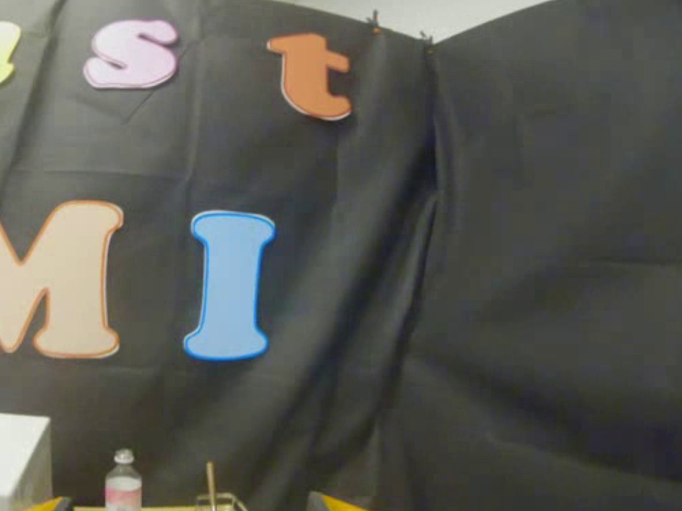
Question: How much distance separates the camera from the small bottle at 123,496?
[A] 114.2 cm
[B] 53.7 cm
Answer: [B]

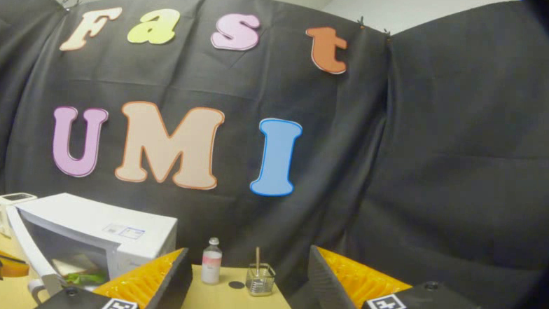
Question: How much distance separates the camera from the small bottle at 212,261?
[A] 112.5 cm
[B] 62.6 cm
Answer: [B]

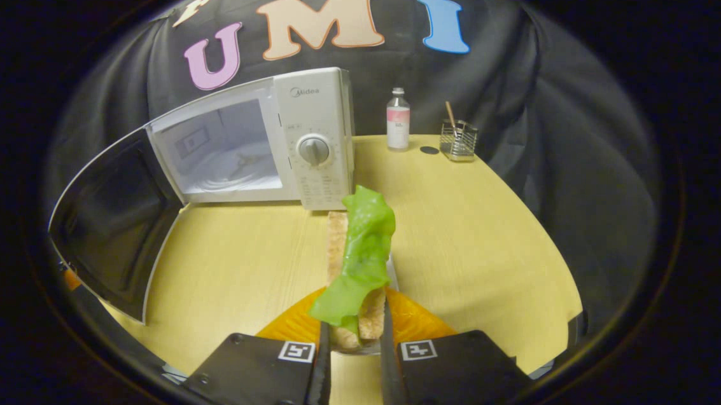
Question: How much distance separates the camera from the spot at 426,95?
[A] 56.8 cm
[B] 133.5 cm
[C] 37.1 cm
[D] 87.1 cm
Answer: [A]

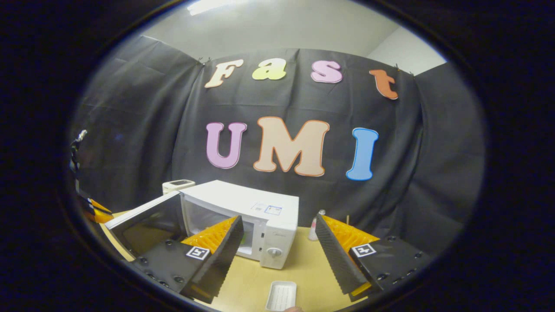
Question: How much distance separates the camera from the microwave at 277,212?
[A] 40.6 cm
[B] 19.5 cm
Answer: [A]

